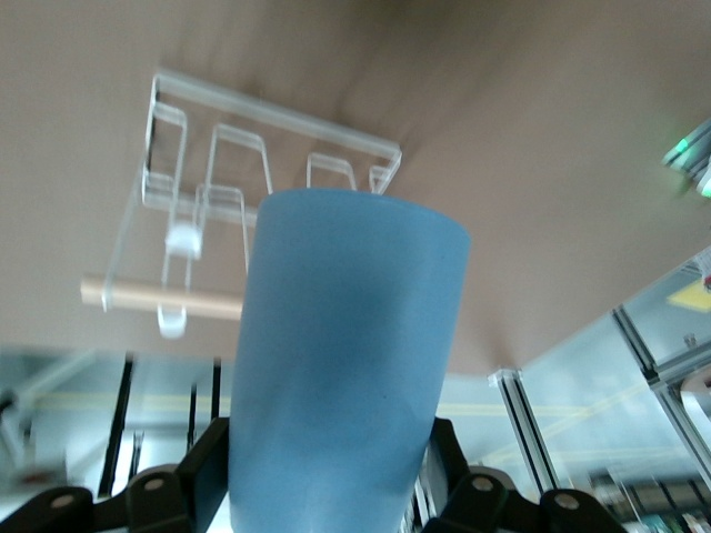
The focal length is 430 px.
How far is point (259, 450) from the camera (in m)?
0.122
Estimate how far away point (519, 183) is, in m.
0.491
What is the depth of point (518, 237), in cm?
57.2
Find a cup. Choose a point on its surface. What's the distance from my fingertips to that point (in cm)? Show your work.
Where the fingertips would meet: at (331, 434), depth ≈ 16.4 cm
Cup: at (346, 366), depth ≈ 11.6 cm
Forward = object depth - fingertip depth = 11.6 - 16.4 = -4.8 cm
Right of the fingertips ≈ 0.7 cm
Down from the fingertips ≈ -3.6 cm
Straight-line distance = √(forward² + right² + down²) = √((-4.8)² + 0.7² + (-3.6)²) = 6.0 cm
